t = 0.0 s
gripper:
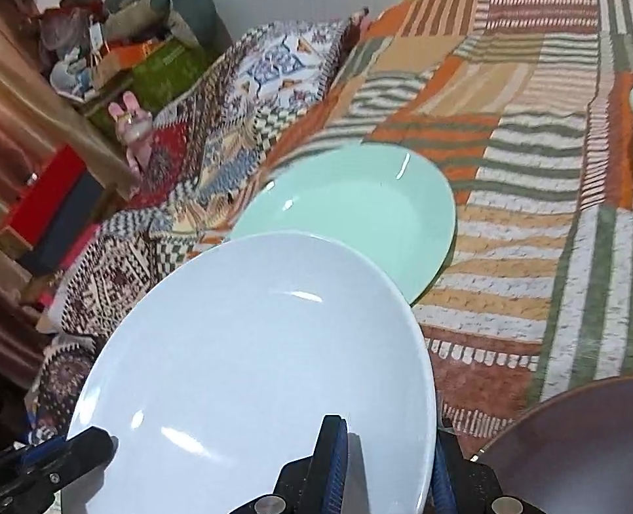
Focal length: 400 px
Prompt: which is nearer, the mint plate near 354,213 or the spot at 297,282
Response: Between the spot at 297,282 and the mint plate near 354,213, the nearer to the camera turns out to be the spot at 297,282.

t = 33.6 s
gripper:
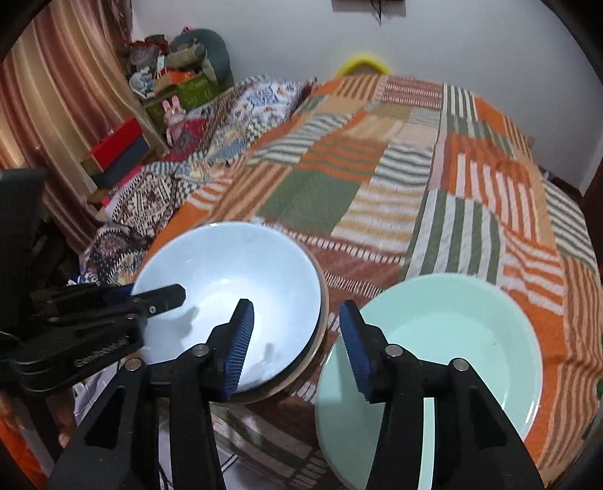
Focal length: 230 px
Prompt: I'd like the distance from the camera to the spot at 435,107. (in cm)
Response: Seen from the camera, the spot at 435,107 lies at a depth of 44.4 centimeters.

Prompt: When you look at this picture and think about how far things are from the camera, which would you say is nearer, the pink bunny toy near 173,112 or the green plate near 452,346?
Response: Comparing how far the pink bunny toy near 173,112 and the green plate near 452,346 are from the camera, the nearer is the green plate.

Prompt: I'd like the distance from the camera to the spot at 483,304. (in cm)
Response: The distance between the lens and the spot at 483,304 is 14.2 centimeters.

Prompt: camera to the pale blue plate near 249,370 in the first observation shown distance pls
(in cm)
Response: By my estimate, the pale blue plate near 249,370 in the first observation shown is 16.3 centimeters from the camera.

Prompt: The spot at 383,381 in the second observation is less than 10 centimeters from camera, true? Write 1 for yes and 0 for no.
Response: 1

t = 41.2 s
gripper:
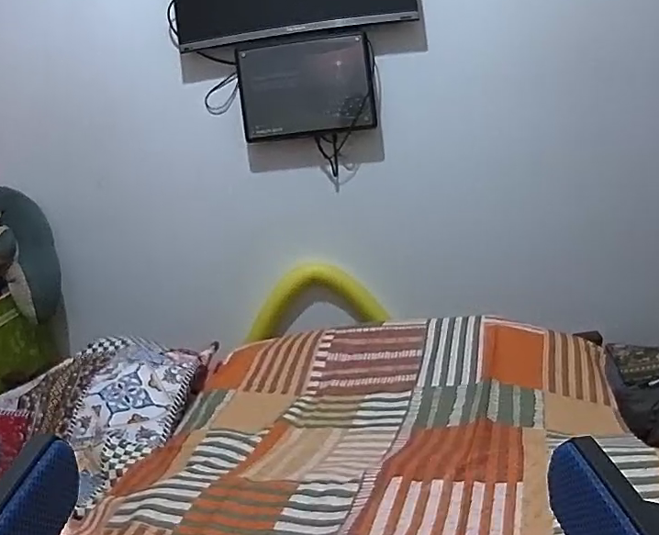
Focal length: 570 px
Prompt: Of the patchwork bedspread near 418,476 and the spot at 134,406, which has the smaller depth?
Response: Between the patchwork bedspread near 418,476 and the spot at 134,406, the one that comes first in depth is the patchwork bedspread near 418,476.

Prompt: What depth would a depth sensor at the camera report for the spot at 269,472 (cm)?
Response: The distance from the camera to the spot at 269,472 is 69.0 centimeters.

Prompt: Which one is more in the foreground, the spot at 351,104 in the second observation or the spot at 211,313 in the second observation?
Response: In the comparison between the spot at 351,104 in the second observation and the spot at 211,313 in the second observation, the closer to the camera is the spot at 211,313 in the second observation.

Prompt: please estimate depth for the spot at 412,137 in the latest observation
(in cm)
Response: From the lens, the spot at 412,137 in the latest observation is about 166.6 centimeters away.

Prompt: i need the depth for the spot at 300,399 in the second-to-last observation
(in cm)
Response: Along the camera's viewing axis, the spot at 300,399 in the second-to-last observation is 15.1 centimeters out.

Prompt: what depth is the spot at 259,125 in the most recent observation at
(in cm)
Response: The camera sees the spot at 259,125 in the most recent observation at a depth of 161.8 centimeters.

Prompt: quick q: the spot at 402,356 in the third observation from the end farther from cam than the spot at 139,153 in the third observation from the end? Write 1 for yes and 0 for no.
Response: 0

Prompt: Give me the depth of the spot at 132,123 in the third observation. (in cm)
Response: The spot at 132,123 in the third observation sits 171.8 centimeters from the camera.

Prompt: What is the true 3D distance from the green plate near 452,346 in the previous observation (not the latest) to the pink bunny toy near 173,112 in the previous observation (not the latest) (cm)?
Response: Straight-line distance, the green plate near 452,346 in the previous observation (not the latest) to the pink bunny toy near 173,112 in the previous observation (not the latest): 103.4 centimeters.

